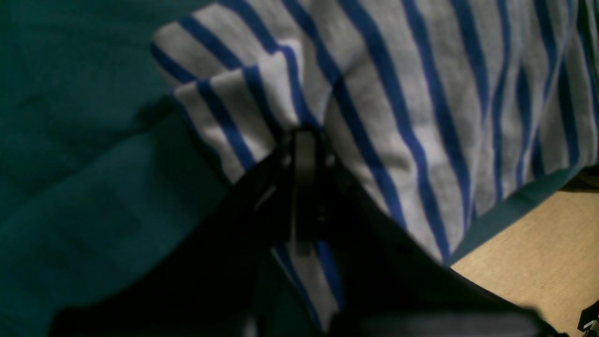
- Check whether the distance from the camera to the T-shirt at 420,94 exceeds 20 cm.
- no
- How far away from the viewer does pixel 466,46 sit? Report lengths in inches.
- It's about 5.0 in away.
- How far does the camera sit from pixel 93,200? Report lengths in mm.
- Pixel 93,200 sits about 129 mm away.
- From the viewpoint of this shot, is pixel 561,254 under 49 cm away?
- no
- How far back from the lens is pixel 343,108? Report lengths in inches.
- 4.8 in from the camera.
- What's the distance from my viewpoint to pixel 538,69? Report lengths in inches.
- Pixel 538,69 sits about 5.7 in away.
